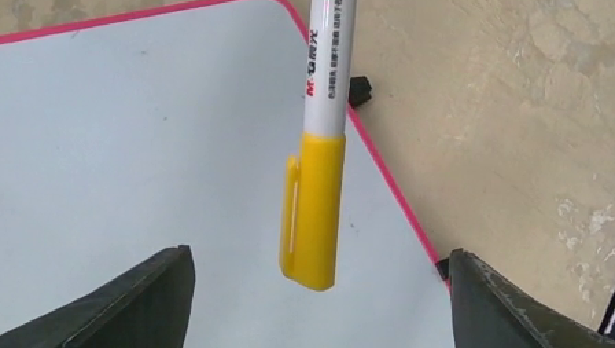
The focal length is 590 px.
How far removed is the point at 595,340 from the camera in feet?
0.295

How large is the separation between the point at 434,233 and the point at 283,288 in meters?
0.132

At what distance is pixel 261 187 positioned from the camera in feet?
1.266

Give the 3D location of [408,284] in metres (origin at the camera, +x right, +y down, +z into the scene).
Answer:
(0.068, 0.073, 0.389)

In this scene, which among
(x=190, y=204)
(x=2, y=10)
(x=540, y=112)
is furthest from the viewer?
(x=2, y=10)

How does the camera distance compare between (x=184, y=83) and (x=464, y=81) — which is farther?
(x=464, y=81)

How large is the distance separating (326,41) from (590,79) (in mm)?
366

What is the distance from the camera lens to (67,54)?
1.267 feet

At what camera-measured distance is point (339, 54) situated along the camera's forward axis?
0.133m

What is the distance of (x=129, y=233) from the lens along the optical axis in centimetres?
34.7

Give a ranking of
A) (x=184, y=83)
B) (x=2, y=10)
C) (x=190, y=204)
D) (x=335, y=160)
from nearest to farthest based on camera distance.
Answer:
(x=335, y=160), (x=190, y=204), (x=184, y=83), (x=2, y=10)

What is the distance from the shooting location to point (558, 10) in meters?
0.445

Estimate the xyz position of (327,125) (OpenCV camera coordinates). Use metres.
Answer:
(0.005, -0.011, 0.138)

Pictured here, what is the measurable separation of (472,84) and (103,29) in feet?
0.884

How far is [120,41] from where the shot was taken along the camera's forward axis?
1.318ft

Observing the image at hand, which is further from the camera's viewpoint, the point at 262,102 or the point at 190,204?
the point at 262,102

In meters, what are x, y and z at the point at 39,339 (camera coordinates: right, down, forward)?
(-0.040, 0.025, 0.092)

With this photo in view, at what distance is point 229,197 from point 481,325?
278mm

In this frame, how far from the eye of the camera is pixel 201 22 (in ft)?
1.408

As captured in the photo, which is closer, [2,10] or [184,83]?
[184,83]

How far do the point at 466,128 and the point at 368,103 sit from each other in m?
0.078

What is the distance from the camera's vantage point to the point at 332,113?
0.452 ft

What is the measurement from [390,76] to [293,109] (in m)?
0.093
